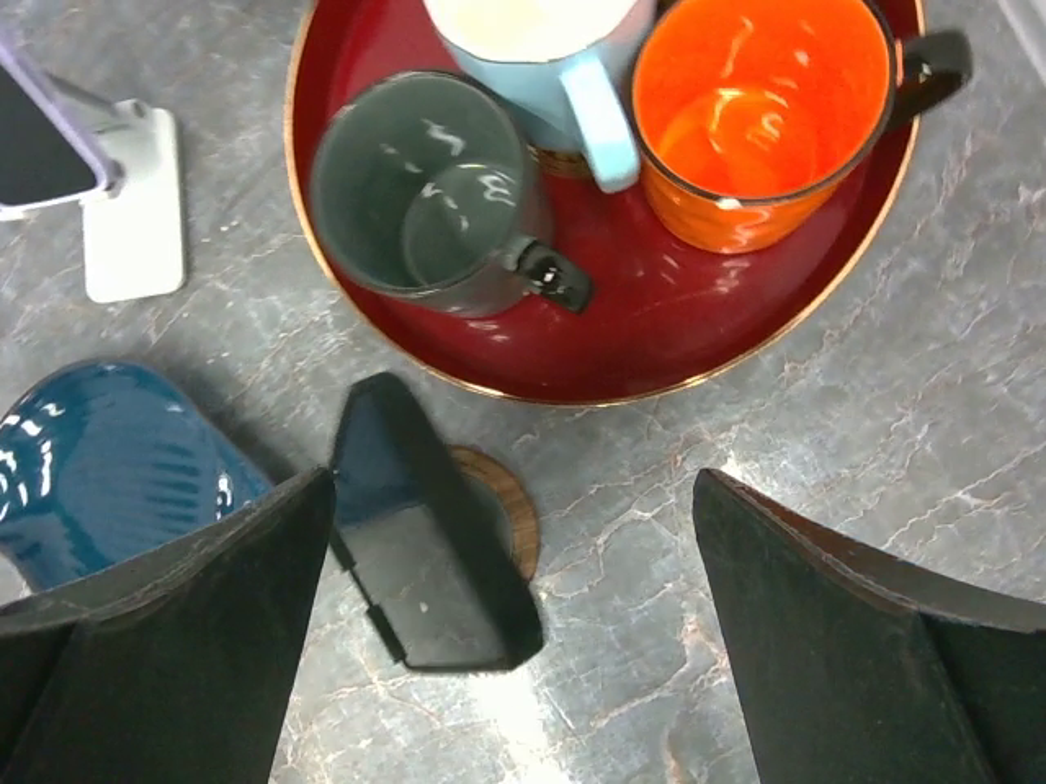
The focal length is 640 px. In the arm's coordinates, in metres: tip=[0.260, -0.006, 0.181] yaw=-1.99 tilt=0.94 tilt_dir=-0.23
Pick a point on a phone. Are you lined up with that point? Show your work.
Phone: pixel (451, 605)
Spot straight below the gripper: (603, 452)
Gap right in the picture: about -0.015 m
Gap up in the picture: about -0.030 m
Picture right, in the arm's axes = (cos(yaw), sin(yaw)) = (cos(-1.99), sin(-1.99)) = (-0.407, -0.913)
Picture up, in the arm's axes = (-sin(yaw), cos(yaw)) = (0.913, -0.407)
Move = gap right * picture right + gap up * picture up = -0.015 * (-0.407, -0.913) + (-0.030) * (0.913, -0.407) = (-0.021, 0.026) m
New position = tip + move = (0.260, -0.006) + (-0.021, 0.026) = (0.239, 0.020) m
Length of the move = sqrt((-0.021)^2 + 0.026^2) = 0.033 m
Lined up (within 0.02 m)? 0.033 >= 0.02, so no
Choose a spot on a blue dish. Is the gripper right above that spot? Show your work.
Blue dish: pixel (115, 466)
Spot straight below the gripper: (603, 452)
Gap right in the picture: about -0.278 m
Gap up in the picture: about -0.008 m
Picture right, in the arm's axes = (cos(yaw), sin(yaw)) = (cos(-1.99), sin(-1.99)) = (-0.407, -0.913)
Picture up, in the arm's axes = (-sin(yaw), cos(yaw)) = (0.913, -0.407)
Move = gap right * picture right + gap up * picture up = -0.278 * (-0.407, -0.913) + (-0.008) * (0.913, -0.407) = (0.106, 0.257) m
New position = tip + move = (0.260, -0.006) + (0.106, 0.257) = (0.366, 0.251) m
Length of the move = sqrt(0.106^2 + 0.257^2) = 0.278 m
Lined up (within 0.02 m)? 0.278 >= 0.02, so no
